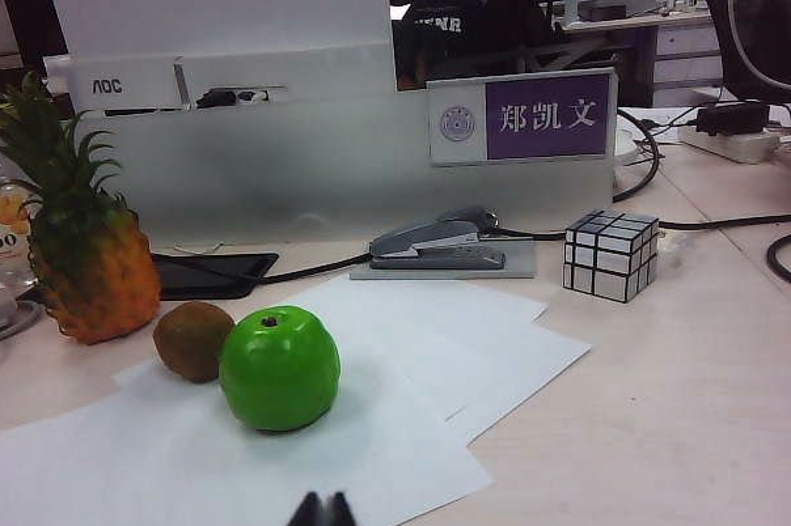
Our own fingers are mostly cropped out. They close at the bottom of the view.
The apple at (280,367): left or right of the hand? left
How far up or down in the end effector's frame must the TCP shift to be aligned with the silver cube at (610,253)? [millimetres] 165 millimetres down
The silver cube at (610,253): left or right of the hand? right
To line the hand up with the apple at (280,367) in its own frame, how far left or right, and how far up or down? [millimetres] 56 millimetres left, then 160 millimetres down
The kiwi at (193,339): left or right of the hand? left
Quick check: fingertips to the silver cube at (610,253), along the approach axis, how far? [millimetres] approx. 369 millimetres
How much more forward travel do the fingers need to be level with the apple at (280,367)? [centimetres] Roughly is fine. approx. 22 centimetres
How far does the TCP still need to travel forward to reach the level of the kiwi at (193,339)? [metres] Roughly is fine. approx. 0.28 metres
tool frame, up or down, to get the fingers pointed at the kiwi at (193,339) down
